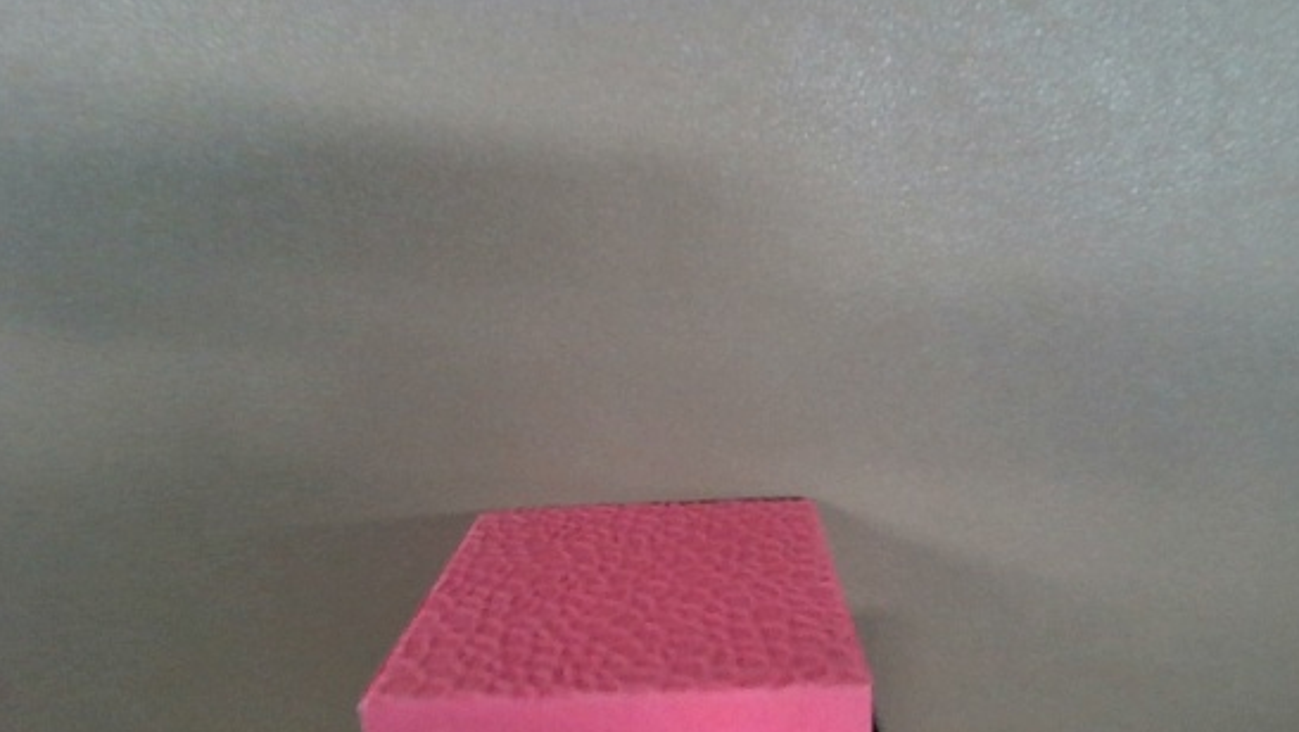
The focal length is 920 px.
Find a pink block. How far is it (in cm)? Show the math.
Pixel: (616, 716)
Edges: (362, 720), (870, 720)
Size in pixels = 870 - 362 = 508 px
True size ≈ 6.0 cm
Depth = focal length · true size / size in pixels = 920 · 6.0 / 508 = 10.9 cm
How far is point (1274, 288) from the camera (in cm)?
15.5
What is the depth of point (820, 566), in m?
0.137
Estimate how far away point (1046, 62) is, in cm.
14.5
